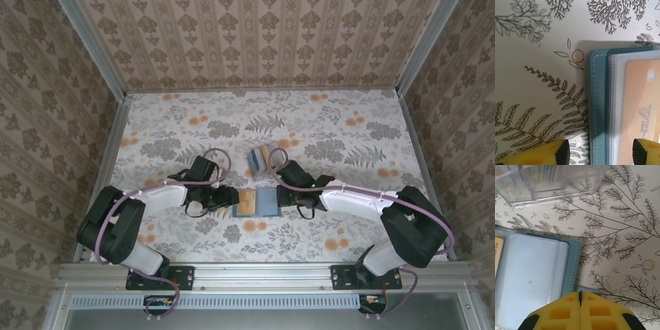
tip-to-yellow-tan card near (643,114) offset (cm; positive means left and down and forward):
-3.3, -0.5, 2.8
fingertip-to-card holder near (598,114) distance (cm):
2.0
